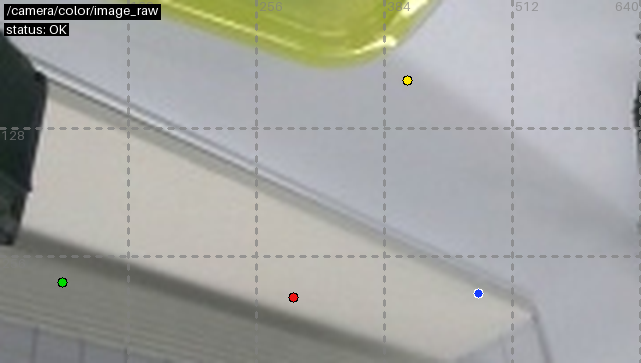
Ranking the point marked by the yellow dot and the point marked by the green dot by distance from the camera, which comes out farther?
point marked by the green dot

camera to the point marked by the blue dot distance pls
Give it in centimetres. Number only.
43.6

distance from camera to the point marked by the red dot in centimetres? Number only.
42.0

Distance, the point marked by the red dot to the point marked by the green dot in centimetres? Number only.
11.5

